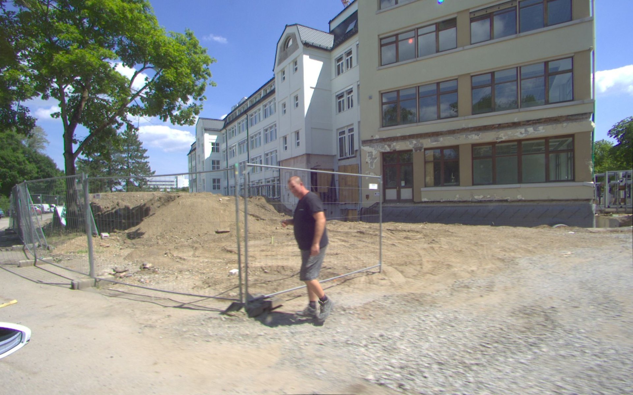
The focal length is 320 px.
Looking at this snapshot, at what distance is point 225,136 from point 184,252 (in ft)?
222

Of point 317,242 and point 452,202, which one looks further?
point 452,202

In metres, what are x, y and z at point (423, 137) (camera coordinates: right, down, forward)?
(7.16, -4.30, 21.76)

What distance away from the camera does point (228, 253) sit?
30.5 feet

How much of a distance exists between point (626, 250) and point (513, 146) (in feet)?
44.0

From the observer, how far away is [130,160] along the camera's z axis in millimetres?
68142

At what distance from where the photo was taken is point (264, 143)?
174 ft

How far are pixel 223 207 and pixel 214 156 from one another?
6116 cm

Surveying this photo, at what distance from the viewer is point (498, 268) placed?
717cm

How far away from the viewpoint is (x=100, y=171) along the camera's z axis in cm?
6371

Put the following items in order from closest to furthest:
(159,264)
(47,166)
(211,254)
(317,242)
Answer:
(317,242)
(159,264)
(211,254)
(47,166)

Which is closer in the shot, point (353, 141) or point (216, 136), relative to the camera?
point (353, 141)

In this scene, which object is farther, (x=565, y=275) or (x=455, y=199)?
(x=455, y=199)

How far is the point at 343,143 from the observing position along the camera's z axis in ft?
114

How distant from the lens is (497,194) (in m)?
19.5

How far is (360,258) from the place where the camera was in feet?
27.2

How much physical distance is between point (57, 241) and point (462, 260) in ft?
40.5

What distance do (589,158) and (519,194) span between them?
145 inches

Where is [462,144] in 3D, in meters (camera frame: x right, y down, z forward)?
(9.18, -3.59, 20.41)

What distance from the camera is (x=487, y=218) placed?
778 inches

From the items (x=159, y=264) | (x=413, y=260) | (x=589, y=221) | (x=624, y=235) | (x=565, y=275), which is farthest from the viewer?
(x=589, y=221)

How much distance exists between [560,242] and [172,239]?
13351 millimetres

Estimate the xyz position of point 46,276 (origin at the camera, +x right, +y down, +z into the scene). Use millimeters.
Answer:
(-5608, 1455, 6706)
